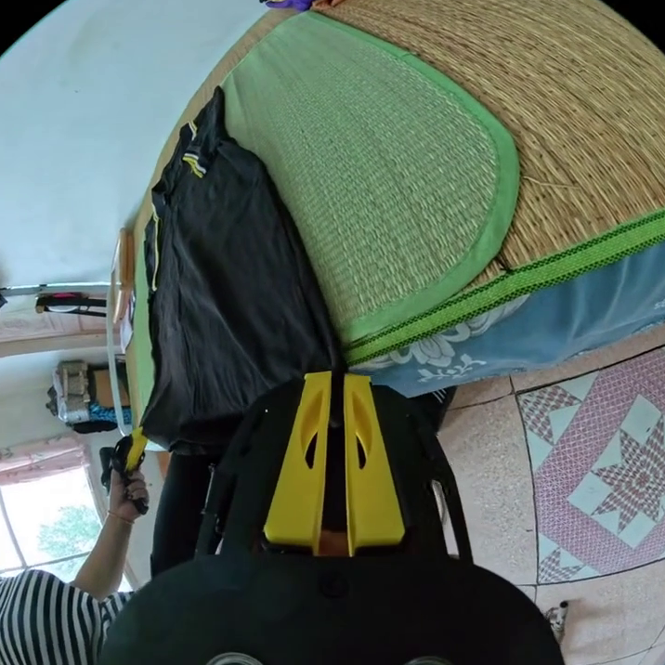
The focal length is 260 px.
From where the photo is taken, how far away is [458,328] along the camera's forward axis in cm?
17.0

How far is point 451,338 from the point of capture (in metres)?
0.178

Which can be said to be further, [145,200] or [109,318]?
[109,318]

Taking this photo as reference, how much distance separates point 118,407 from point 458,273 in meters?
1.685

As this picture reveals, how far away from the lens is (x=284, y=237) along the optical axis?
0.874 ft

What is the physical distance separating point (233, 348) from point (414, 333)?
0.249 m

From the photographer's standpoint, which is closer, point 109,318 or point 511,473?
point 511,473

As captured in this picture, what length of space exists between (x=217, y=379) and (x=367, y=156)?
34.1 cm

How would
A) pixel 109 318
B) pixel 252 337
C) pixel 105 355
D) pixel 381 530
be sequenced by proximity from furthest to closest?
pixel 105 355 → pixel 109 318 → pixel 252 337 → pixel 381 530

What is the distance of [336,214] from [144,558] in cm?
431.9

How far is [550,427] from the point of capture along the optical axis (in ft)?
1.734

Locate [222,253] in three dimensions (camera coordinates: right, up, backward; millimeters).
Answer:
(-165, 125, -372)

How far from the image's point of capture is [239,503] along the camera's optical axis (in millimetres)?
56

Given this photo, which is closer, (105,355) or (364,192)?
(364,192)

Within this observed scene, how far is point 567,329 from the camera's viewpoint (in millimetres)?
144

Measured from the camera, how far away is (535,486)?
0.524 m

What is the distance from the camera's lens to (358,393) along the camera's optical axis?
10.2 centimetres

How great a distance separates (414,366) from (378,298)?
6.4 centimetres

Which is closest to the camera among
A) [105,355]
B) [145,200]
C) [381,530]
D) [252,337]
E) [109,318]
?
[381,530]

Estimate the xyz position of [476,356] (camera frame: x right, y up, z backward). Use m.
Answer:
(0.115, -0.015, -0.188)

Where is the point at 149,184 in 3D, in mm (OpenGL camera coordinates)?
(-835, 734, -959)

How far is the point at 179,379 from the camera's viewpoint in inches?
19.31

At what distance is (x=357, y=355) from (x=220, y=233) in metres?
0.316
